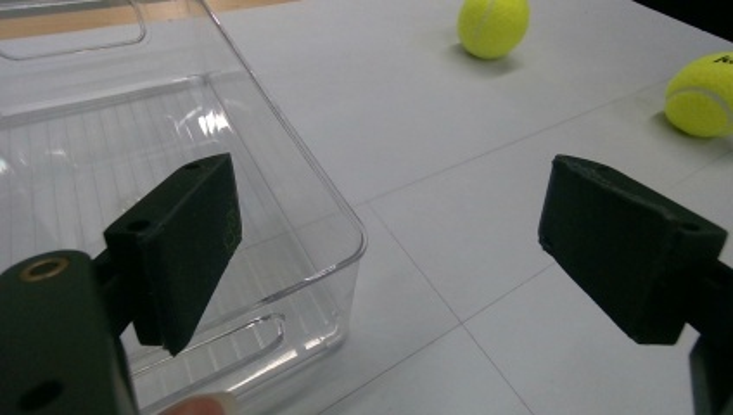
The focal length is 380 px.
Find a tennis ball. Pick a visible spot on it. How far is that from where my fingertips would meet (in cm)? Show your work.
Where the fingertips would meet: at (382, 191), depth ~ 10.8 cm
Tennis ball: at (699, 108), depth ~ 29.4 cm
Ahead = object depth - fingertip depth = 29.4 - 10.8 = 18.6 cm
Right of the fingertips ~ 25.8 cm
Down from the fingertips ~ -7.4 cm
Total distance = sqrt(ahead**2 + right**2 + down**2) = sqrt(18.6**2 + 25.8**2 + (-7.4)**2) = 32.7 cm
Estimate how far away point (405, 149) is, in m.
0.273
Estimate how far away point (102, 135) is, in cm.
25.1
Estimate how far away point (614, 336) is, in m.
0.194
